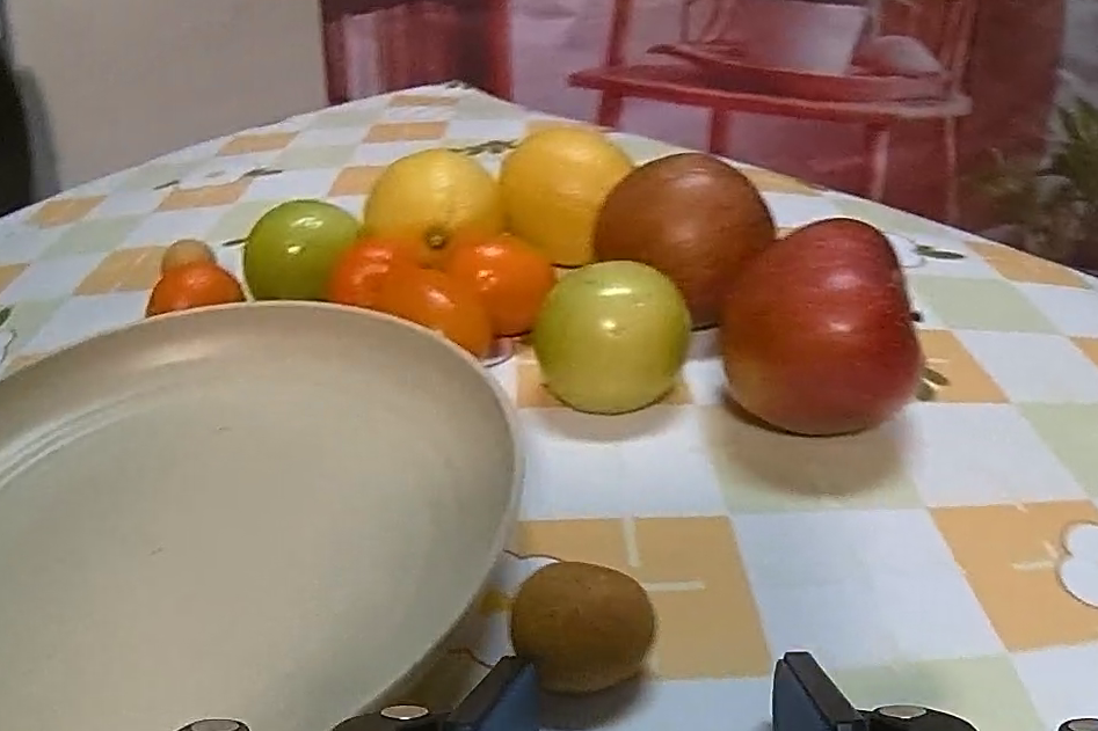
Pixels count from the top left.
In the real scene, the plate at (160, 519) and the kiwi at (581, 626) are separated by 5 in, point to point.
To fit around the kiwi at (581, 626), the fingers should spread 1 in.
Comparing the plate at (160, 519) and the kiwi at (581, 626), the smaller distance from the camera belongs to the kiwi.
